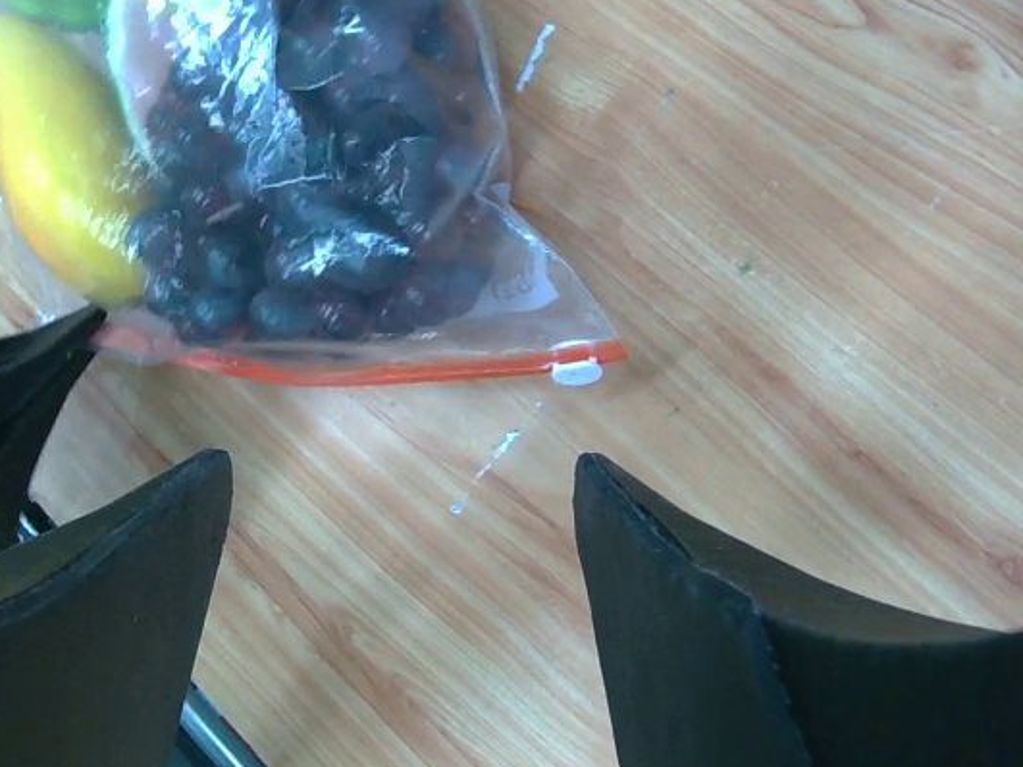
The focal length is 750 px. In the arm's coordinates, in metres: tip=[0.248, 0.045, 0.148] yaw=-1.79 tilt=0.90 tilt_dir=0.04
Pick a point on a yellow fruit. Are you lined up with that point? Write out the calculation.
Yellow fruit: at (54, 130)
Going straight down, the gripper lands at: (527, 424)
Gap right in the image: about -0.162 m
Gap up in the image: about 0.107 m
Image right, in the arm's axes = (cos(yaw), sin(yaw)) = (cos(-1.79), sin(-1.79)) = (-0.217, -0.976)
Image up, in the arm's axes = (-sin(yaw), cos(yaw)) = (0.976, -0.217)
Move = gap right * image right + gap up * image up = -0.162 * (-0.217, -0.976) + 0.107 * (0.976, -0.217) = (0.140, 0.135) m
New position = tip + move = (0.248, 0.045) + (0.140, 0.135) = (0.388, 0.180) m
Length of the move = sqrt(0.140^2 + 0.135^2) = 0.194 m
Lined up (within 0.02 m)? 0.194 >= 0.02, so no
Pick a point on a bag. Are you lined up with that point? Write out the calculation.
Bag: at (241, 120)
Going straight down, the gripper lands at: (527, 424)
Gap right in the image: about -0.077 m
Gap up in the image: about 0.099 m
Image right, in the arm's axes = (cos(yaw), sin(yaw)) = (cos(-1.79), sin(-1.79)) = (-0.217, -0.976)
Image up, in the arm's axes = (-sin(yaw), cos(yaw)) = (0.976, -0.217)
Move = gap right * image right + gap up * image up = -0.077 * (-0.217, -0.976) + 0.099 * (0.976, -0.217) = (0.113, 0.054) m
New position = tip + move = (0.248, 0.045) + (0.113, 0.054) = (0.361, 0.099) m
Length of the move = sqrt(0.113^2 + 0.054^2) = 0.125 m
Lined up (within 0.02 m)? 0.125 >= 0.02, so no
